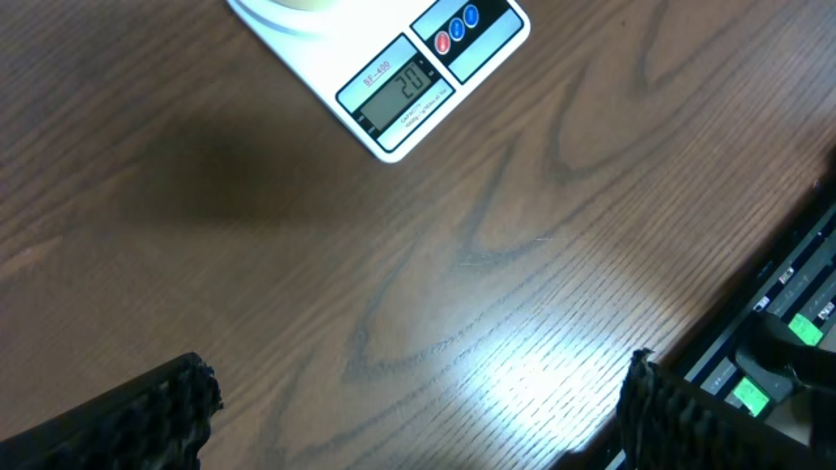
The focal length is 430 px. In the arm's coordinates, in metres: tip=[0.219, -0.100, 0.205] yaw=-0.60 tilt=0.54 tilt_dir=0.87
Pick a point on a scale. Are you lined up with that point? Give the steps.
Scale: pixel (393, 58)
Spot straight below the gripper: (402, 305)
Offset right in the image ≈ -0.009 m
Offset up in the image ≈ 0.173 m
Image right, in the arm's axes = (cos(yaw), sin(yaw)) = (cos(-0.60), sin(-0.60)) = (0.825, -0.565)
Image up, in the arm's axes = (-sin(yaw), cos(yaw)) = (0.565, 0.825)
Move = offset right × image right + offset up × image up = -0.009 × (0.825, -0.565) + 0.173 × (0.565, 0.825) = (0.090, 0.148) m
New position = tip + move = (0.219, -0.100) + (0.090, 0.148) = (0.309, 0.048) m
Length of the move = √(0.090² + 0.148²) = 0.173 m
Lined up (within 0.02 m)? 0.173 ≥ 0.02, so no
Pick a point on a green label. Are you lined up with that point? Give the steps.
Green label: pixel (747, 392)
Spot straight below the gripper: (402, 305)
Offset right in the image ≈ 0.254 m
Offset up in the image ≈ -0.063 m
Image right, in the arm's axes = (cos(yaw), sin(yaw)) = (cos(-0.60), sin(-0.60)) = (0.825, -0.565)
Image up, in the arm's axes = (-sin(yaw), cos(yaw)) = (0.565, 0.825)
Move = offset right × image right + offset up × image up = 0.254 × (0.825, -0.565) + (-0.063) × (0.565, 0.825) = (0.174, -0.195) m
New position = tip + move = (0.219, -0.100) + (0.174, -0.195) = (0.393, -0.295) m
Length of the move = √(0.174² + (-0.195)²) = 0.261 m
Lined up (within 0.02 m)? 0.261 ≥ 0.02, so no
